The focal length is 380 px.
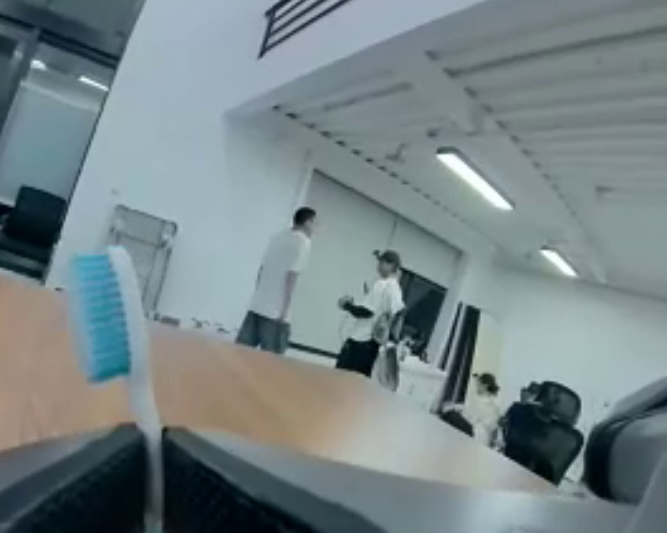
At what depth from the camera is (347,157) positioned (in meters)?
4.792

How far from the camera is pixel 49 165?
2.859 metres

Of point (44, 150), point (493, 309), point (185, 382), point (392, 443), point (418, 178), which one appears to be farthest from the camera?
point (493, 309)

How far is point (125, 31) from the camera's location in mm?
3106

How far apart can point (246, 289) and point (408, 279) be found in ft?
9.304

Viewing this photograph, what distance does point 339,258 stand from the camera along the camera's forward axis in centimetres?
507.8

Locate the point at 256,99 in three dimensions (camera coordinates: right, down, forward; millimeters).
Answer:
(-596, -1486, 3237)

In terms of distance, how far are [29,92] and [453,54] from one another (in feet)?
11.933

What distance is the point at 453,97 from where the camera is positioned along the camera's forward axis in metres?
2.735

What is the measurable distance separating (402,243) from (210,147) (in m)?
3.219

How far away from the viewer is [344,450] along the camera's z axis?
50.1cm

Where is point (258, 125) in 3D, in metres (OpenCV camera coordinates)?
(-0.712, -1.512, 3.941)

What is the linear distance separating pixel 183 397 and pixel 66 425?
18.5 cm

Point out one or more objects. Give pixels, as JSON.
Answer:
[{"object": "toothbrush", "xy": [140, 407]}]

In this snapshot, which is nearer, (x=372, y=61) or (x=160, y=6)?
(x=372, y=61)

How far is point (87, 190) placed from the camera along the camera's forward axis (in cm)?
288.3

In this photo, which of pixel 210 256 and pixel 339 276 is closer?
pixel 210 256

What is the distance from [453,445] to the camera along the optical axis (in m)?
0.731
